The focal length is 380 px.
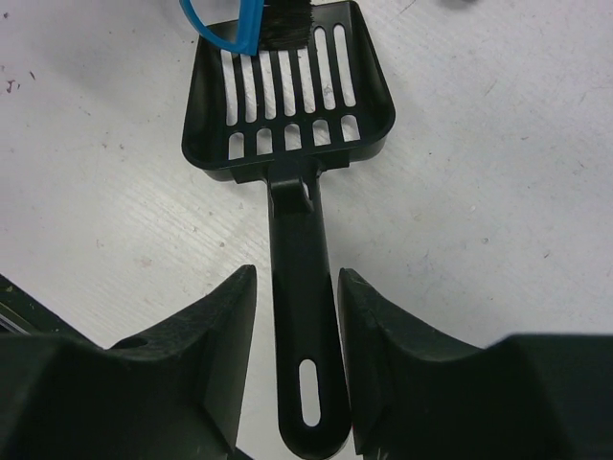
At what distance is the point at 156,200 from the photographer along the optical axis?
0.238 metres

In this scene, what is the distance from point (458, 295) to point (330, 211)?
0.310 ft

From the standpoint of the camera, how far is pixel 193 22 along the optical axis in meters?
0.211

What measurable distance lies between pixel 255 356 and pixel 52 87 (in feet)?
0.700

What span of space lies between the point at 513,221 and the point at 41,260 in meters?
0.302

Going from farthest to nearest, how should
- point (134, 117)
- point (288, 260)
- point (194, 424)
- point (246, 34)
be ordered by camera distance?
1. point (134, 117)
2. point (246, 34)
3. point (288, 260)
4. point (194, 424)

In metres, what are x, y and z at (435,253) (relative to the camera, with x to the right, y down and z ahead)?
(0.080, 0.015, 0.231)

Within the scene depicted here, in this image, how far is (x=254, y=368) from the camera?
0.245m

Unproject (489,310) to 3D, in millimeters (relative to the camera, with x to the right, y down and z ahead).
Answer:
(115, 51, 232)

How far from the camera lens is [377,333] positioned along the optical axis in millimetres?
83

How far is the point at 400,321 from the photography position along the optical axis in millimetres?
91

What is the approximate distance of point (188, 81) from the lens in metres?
0.230

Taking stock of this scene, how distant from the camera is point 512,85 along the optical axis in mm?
219

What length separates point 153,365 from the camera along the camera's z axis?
0.048 meters

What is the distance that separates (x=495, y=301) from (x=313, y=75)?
0.176m

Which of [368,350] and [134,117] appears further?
[134,117]

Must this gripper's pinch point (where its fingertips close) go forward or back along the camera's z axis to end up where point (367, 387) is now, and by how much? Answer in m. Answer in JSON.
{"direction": "back", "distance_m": 0.066}

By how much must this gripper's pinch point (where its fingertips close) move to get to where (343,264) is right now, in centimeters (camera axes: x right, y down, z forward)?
(2.7, 0.4, 8.5)

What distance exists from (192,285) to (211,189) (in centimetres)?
6.3

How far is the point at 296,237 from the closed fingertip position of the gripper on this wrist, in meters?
0.015

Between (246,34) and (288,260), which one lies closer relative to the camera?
(288,260)

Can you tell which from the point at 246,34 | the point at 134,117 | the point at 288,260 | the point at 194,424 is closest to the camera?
the point at 194,424

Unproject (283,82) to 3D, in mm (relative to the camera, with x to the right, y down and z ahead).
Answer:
(-13, -87, 225)

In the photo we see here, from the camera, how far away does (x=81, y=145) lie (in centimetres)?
23.7

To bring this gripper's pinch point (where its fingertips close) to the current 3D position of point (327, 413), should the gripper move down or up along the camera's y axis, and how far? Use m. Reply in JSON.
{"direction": "down", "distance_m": 0.042}

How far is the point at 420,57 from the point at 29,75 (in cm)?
24.2
